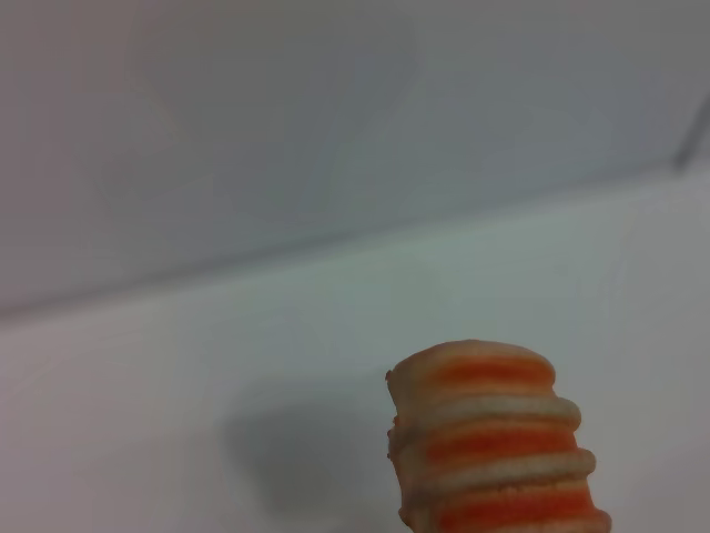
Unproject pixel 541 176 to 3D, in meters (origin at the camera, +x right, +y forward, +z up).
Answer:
(0.094, 0.327, 0.045)

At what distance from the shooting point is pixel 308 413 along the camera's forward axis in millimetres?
280

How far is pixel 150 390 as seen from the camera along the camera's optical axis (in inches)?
11.23

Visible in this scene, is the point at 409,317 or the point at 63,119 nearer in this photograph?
the point at 63,119

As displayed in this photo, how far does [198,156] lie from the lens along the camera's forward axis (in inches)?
9.86

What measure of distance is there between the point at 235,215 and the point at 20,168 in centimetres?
8.5

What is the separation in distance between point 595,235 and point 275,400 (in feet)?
0.568

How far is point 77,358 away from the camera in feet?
0.961

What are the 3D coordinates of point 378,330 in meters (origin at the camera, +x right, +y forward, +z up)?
(0.014, 0.301, -0.027)

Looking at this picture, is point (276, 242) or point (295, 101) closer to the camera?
point (295, 101)

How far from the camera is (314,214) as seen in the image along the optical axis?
30.2 centimetres

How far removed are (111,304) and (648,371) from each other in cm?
23.6

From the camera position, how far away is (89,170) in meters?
0.242

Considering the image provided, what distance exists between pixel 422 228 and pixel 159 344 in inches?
5.32

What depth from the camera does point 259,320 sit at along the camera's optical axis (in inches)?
11.97

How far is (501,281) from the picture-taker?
31.6 cm

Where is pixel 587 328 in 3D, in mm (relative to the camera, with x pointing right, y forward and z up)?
(106, 302, -26)

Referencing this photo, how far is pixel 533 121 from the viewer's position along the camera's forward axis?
0.290 m

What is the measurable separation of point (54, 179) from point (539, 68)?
0.607 feet

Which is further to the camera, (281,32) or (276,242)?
(276,242)

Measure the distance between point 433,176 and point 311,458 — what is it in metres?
0.132
